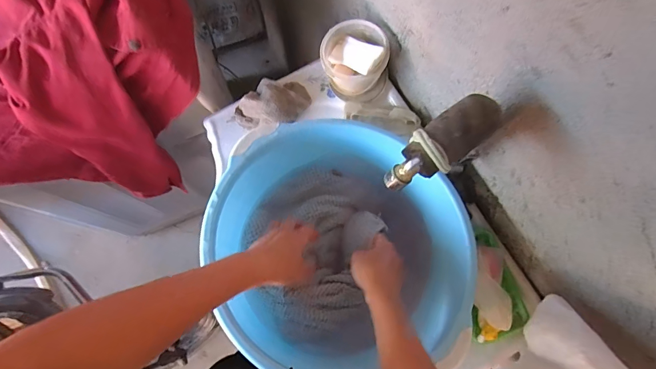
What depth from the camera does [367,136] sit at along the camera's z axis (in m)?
0.615

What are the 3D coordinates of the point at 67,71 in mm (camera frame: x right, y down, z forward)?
(-377, -163, 542)

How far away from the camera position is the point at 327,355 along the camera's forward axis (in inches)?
22.07

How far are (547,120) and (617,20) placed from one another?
0.441 ft

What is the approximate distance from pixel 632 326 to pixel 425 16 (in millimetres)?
485

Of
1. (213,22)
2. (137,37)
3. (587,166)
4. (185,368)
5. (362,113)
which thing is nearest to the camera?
(587,166)

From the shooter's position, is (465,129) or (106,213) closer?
(465,129)

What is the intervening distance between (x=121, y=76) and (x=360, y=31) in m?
0.395

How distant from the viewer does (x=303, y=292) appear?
548mm

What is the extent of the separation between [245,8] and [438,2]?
115.6 centimetres

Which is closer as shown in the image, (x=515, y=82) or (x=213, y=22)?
(x=515, y=82)

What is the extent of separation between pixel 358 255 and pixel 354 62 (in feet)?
1.138

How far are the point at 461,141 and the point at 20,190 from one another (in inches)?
58.97

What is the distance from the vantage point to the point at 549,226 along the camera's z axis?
20.23 inches

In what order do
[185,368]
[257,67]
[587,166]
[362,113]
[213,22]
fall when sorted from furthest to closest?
1. [257,67]
2. [213,22]
3. [185,368]
4. [362,113]
5. [587,166]

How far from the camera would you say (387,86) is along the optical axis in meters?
0.705

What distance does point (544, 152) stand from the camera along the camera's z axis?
454mm

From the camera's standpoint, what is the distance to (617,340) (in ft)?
1.636

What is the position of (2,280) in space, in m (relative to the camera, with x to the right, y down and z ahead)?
(-0.720, 0.213, 0.832)

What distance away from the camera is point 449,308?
1.698 ft

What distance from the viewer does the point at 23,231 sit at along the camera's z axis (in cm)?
140.4

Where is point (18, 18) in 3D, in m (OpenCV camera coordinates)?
(-0.455, -0.244, 0.550)
